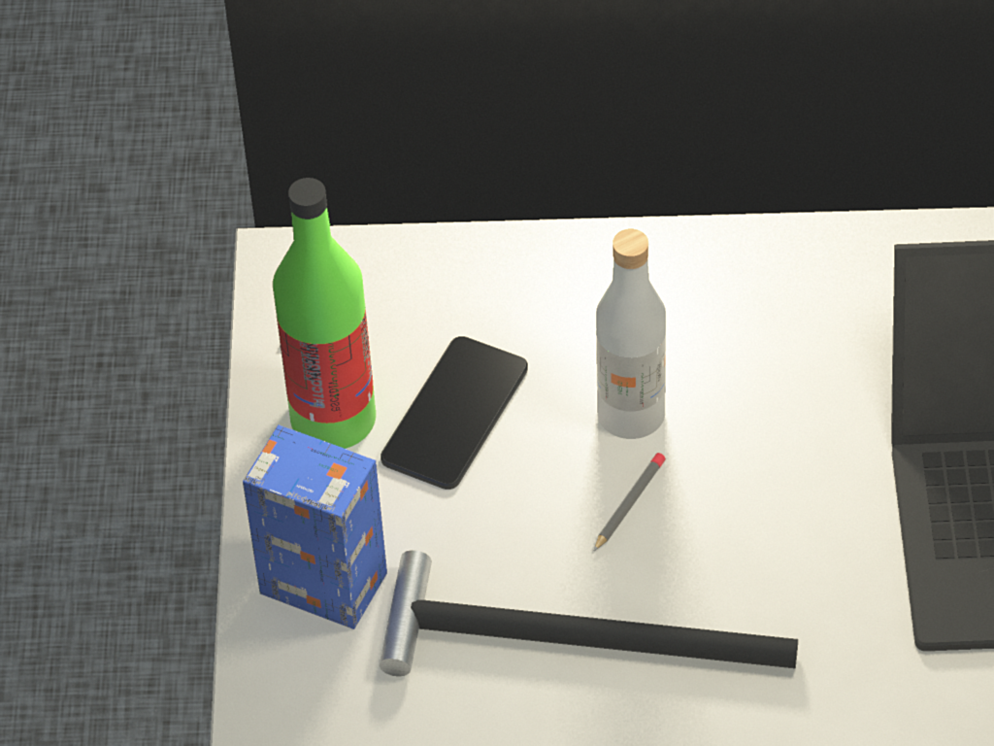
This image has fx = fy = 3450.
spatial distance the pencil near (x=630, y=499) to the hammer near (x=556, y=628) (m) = 0.16
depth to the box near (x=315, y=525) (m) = 2.80
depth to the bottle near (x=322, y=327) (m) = 2.88
